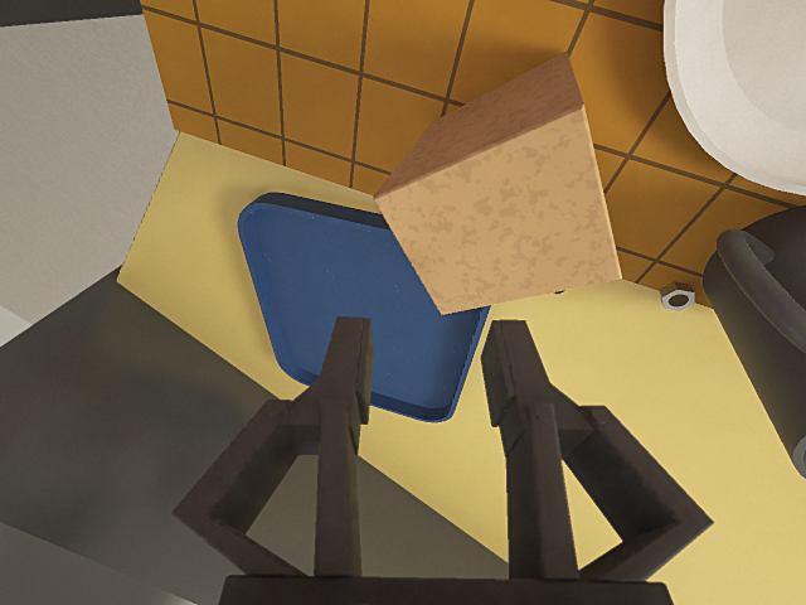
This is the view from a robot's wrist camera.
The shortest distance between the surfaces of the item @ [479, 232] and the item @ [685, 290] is 9 centimeters.
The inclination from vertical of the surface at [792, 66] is 90°.
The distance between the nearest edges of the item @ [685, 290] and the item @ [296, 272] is 10 centimeters.
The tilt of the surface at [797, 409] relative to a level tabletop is 90°.
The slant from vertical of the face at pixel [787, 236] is 0°.
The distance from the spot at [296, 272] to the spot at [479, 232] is 22 centimeters.
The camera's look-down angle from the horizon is 45°.
